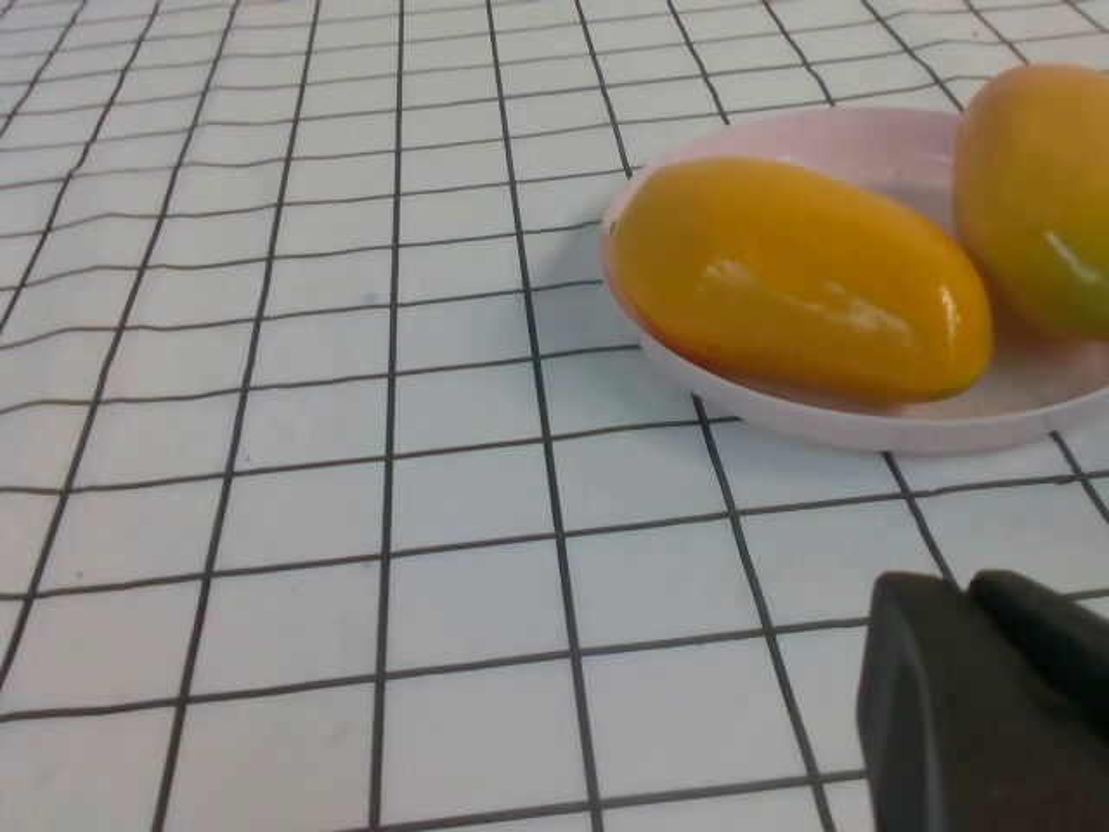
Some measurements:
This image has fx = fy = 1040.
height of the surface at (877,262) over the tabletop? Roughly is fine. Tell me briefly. It's 49 mm up.
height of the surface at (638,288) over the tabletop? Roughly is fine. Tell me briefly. It's 31 mm up.
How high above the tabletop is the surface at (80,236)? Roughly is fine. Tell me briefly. Its height is 0 mm.
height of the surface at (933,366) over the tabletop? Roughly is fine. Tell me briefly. Its height is 31 mm.
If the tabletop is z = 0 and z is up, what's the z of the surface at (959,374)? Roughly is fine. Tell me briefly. It's 29 mm up.
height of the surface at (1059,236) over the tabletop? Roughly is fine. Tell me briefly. It's 47 mm up.
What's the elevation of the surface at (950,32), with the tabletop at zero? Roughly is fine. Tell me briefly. Its height is 0 mm.
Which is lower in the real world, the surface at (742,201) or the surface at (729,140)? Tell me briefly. It's the surface at (729,140).
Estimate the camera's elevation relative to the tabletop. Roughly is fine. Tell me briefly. It's 213 mm up.
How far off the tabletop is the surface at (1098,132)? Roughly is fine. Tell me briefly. It's 61 mm up.
